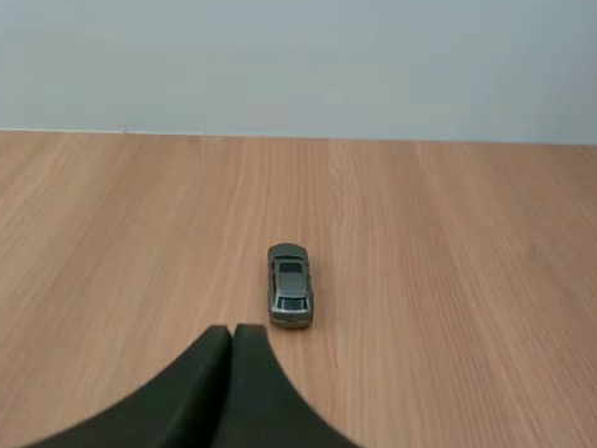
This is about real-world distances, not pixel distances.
[request] What distance is there between the spot at pixel (x=426, y=45) and the spot at pixel (x=498, y=187)?
[reply] 13.9 centimeters.
[request] What distance is the spot at pixel (x=498, y=187) from the camera at?
[reply] 41.7 centimeters.
[request] Measure how much further back the spot at pixel (x=426, y=45) is relative to the spot at pixel (x=486, y=367).
[reply] 15.8 centimeters.
[request] Where along the depth axis is the spot at pixel (x=48, y=18), counting from the camera?
[reply] 41.8 centimeters.
[request] Please give distance of the spot at pixel (x=370, y=86) from the spot at pixel (x=28, y=159).
[reply] 32.0 centimeters.
